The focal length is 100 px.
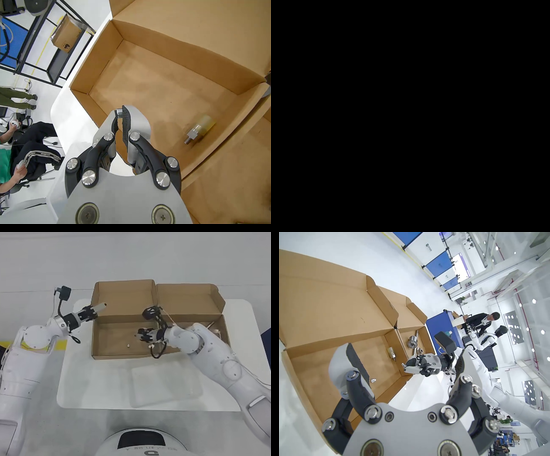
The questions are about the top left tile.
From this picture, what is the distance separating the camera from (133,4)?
229 millimetres

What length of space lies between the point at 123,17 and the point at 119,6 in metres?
0.04

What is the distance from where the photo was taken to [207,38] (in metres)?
0.14

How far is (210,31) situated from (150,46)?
0.12 metres

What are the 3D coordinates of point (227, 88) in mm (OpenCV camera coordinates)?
(167, -35, 161)

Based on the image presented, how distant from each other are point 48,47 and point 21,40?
1.23 meters

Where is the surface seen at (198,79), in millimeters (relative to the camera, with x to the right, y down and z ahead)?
(132, -57, 189)

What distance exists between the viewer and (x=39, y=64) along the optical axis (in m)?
2.40

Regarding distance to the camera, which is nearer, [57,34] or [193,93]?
[193,93]

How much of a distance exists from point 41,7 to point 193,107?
0.955 ft

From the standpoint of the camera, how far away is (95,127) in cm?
29.4

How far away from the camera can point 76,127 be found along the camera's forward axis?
33.9 cm

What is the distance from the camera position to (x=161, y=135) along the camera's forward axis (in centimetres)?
20.8

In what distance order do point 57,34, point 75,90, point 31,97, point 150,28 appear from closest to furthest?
1. point 150,28
2. point 75,90
3. point 57,34
4. point 31,97

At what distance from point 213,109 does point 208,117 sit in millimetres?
29

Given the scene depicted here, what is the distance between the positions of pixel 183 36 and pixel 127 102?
17.3cm

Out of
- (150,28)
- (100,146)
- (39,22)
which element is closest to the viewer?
(100,146)

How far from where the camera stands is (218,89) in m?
0.17

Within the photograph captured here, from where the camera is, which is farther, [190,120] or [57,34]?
[57,34]

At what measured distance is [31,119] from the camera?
2.19 metres

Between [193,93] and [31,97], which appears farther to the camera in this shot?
[31,97]

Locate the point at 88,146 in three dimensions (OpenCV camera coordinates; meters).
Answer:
(-0.122, 0.111, 0.297)

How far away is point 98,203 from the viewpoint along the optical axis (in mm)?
49
